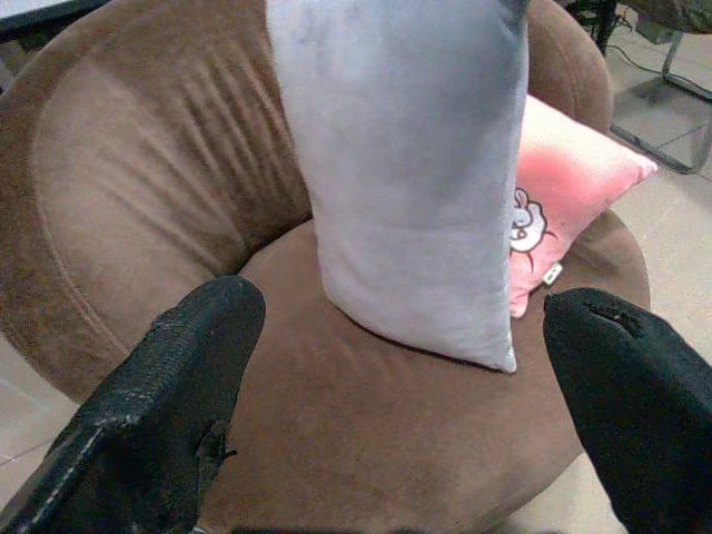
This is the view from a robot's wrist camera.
[INFO] point (287, 414) depth (from camera): 541mm
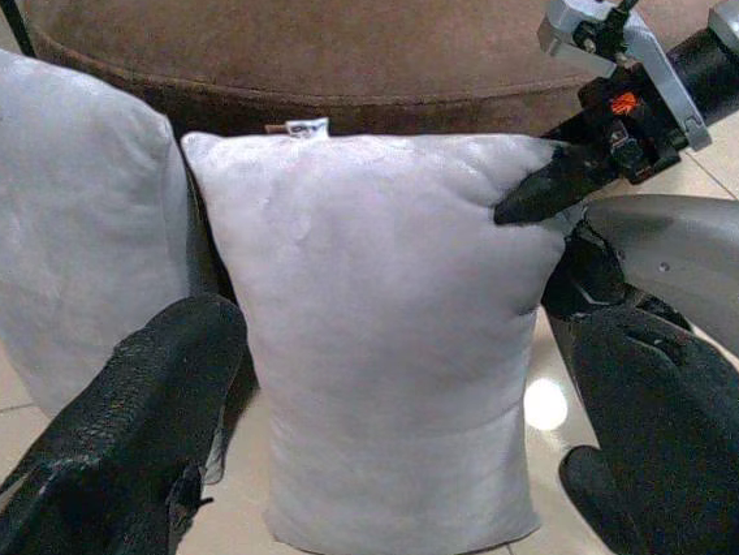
[INFO] point (107, 483) depth (from camera): 59mm
